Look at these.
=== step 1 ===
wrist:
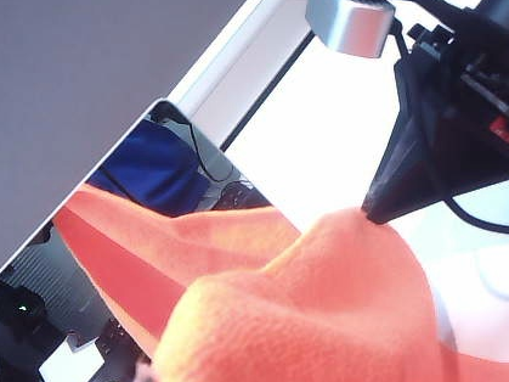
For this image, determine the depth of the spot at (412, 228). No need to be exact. roughly 403 millimetres
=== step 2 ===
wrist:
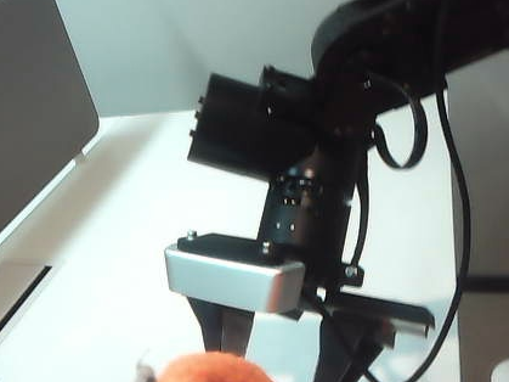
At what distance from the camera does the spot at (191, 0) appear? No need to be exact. roughly 1321 millimetres
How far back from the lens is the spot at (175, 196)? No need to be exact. roughly 924 millimetres
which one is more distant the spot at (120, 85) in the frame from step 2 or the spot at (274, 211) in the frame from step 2 the spot at (120, 85) in the frame from step 2
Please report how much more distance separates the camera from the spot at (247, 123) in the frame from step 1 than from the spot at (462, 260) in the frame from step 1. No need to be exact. roughly 208 millimetres
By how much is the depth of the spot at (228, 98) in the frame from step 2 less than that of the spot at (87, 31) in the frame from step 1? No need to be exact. 219 millimetres
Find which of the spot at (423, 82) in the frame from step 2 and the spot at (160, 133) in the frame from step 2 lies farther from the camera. the spot at (160, 133) in the frame from step 2
